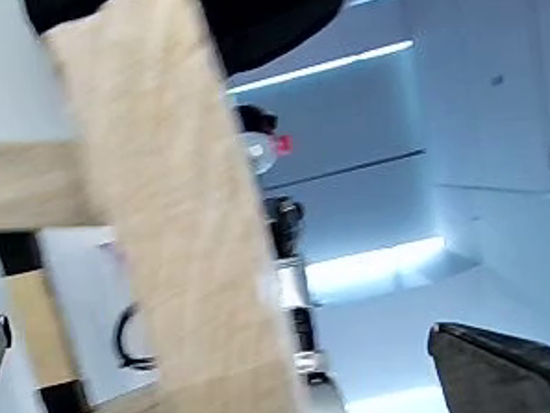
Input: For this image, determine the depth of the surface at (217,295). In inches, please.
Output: 4.1 in
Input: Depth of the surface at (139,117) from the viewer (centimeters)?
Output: 10.6 cm
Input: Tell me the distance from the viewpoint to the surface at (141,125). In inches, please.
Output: 4.2 in
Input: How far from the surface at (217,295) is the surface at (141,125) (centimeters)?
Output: 3.4 cm
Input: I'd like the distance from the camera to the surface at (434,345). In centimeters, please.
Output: 9.6 cm
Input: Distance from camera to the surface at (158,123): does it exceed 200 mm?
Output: no
